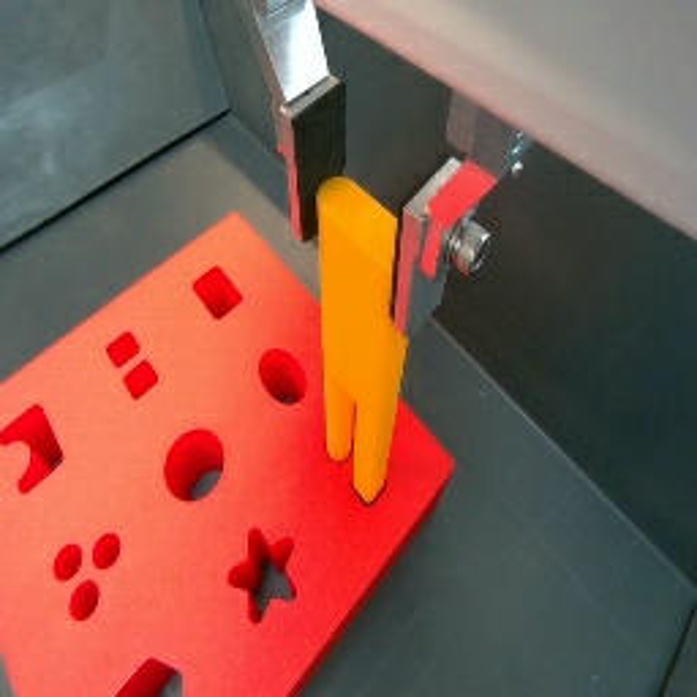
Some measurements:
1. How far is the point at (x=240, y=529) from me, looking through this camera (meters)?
0.240 m.
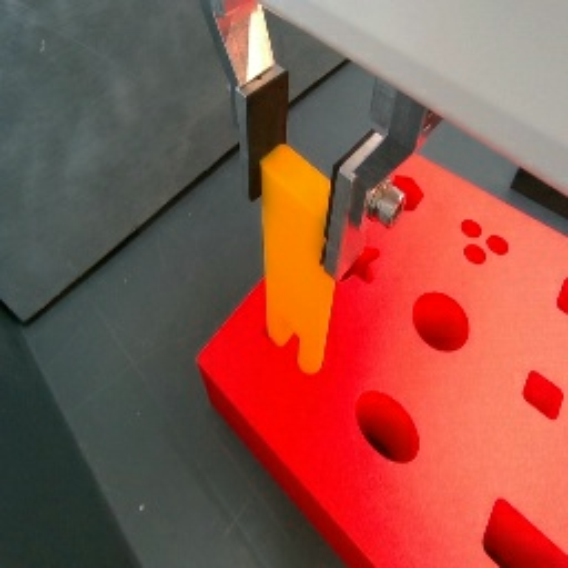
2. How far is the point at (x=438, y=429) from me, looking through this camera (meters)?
0.194 m.
